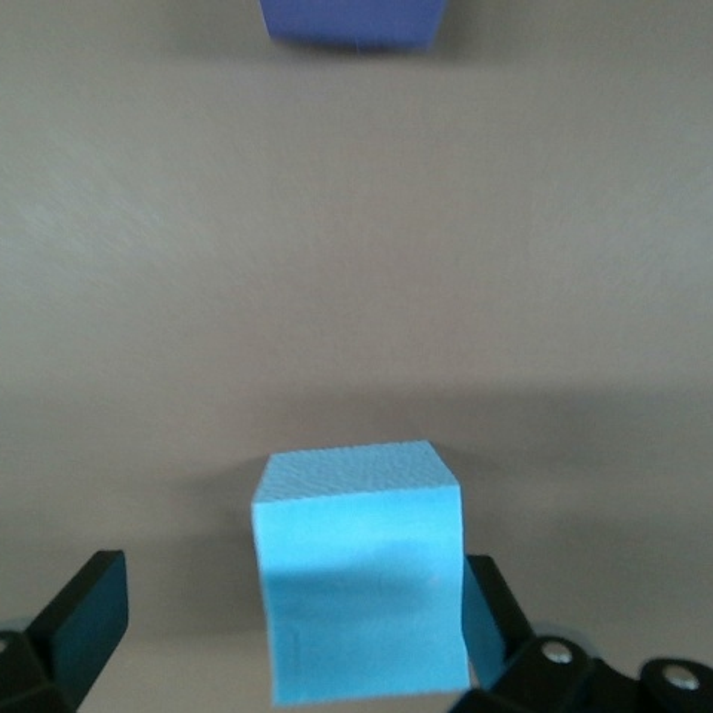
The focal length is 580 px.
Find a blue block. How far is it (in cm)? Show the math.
Location: (355, 23)
Edge pixels: (266, 24), (438, 24)
Apparent size = 438 − 266 = 172 px
Real size ≈ 5.7 cm
Depth = focal length × real size ÷ apparent size = 580 × 5.7 ÷ 172 = 19.2 cm
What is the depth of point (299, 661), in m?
0.17
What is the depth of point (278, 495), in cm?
16.8
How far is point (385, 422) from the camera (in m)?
0.22
